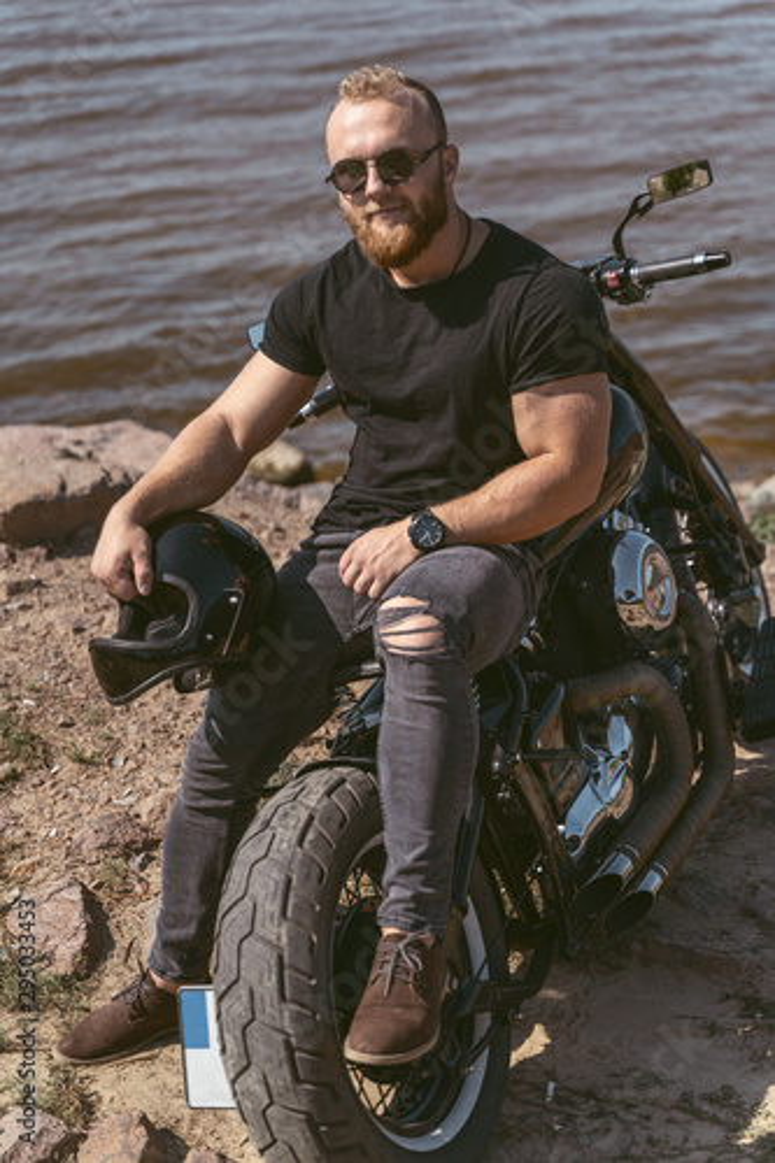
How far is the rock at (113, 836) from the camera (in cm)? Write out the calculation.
Edge pixels: (72, 841), (154, 840)
Physical span ≈ 22.3 cm
Span in the image = √((154 - 72)² + (841 - 840)²) = 82 px
Focal length ≈ 1440 px
Depth = focal length × physical span / span in the image = 1440 × 22.3 / 82 = 391.6 cm
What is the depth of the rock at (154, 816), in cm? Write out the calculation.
Edge pixels: (169, 788), (153, 838)
Physical span ≈ 14.6 cm
Span in the image = √((169 - 153)² + (838 - 788)²) = 52 px
Depth = focal length × physical span / span in the image = 1440 × 14.6 / 52 = 404.3 cm
